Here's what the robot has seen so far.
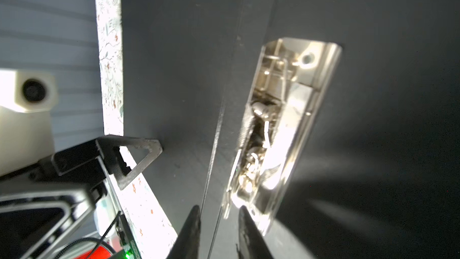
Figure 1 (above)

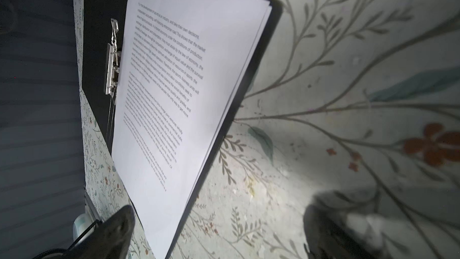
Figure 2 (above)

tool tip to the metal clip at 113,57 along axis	224mm
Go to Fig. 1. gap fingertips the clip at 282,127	57mm
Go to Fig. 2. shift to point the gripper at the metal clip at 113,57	left by 167mm, up by 46mm
